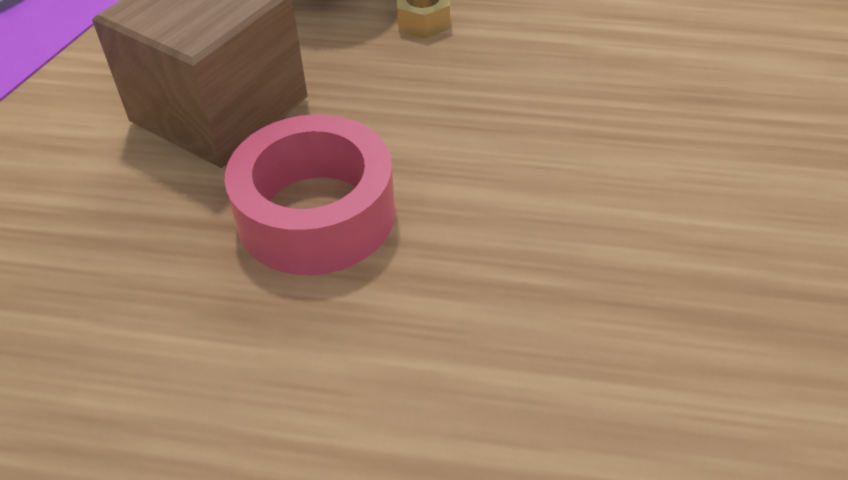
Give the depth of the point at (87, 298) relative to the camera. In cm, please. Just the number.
23.8
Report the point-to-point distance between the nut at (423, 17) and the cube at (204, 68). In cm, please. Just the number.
9.5
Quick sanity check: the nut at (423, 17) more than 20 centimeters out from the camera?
Yes.
